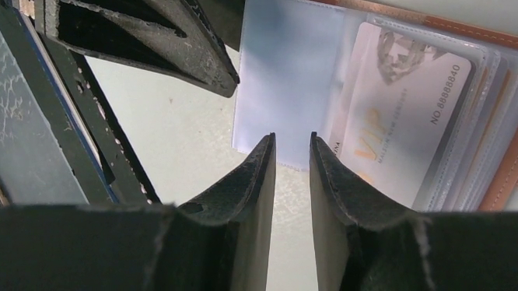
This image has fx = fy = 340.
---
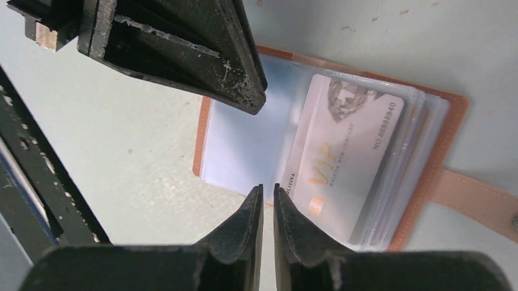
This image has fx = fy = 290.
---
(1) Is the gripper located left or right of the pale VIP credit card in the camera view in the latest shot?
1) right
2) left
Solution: 2) left
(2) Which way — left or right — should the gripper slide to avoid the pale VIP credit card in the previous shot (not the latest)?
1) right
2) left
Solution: 2) left
